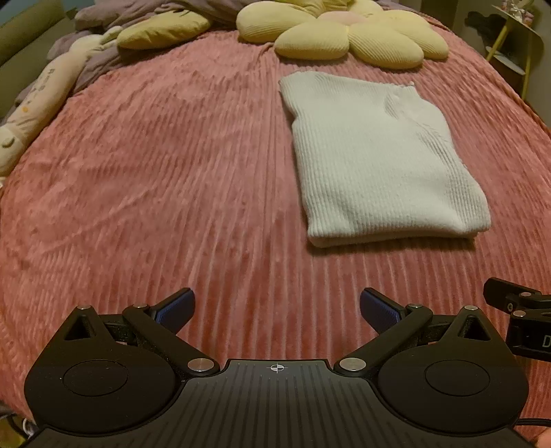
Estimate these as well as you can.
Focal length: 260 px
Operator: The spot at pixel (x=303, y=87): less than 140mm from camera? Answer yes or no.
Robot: no
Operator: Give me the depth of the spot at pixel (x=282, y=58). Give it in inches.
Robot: The camera is 17.1in from the spot at pixel (x=282, y=58).
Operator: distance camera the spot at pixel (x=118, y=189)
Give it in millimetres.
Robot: The camera is 307mm from the spot at pixel (x=118, y=189).
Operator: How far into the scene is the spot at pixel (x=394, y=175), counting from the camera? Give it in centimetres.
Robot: Close to 22.0cm.
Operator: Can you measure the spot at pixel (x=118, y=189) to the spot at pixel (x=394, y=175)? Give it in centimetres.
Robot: Approximately 34.0cm.
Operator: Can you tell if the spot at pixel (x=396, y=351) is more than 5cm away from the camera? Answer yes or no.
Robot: yes
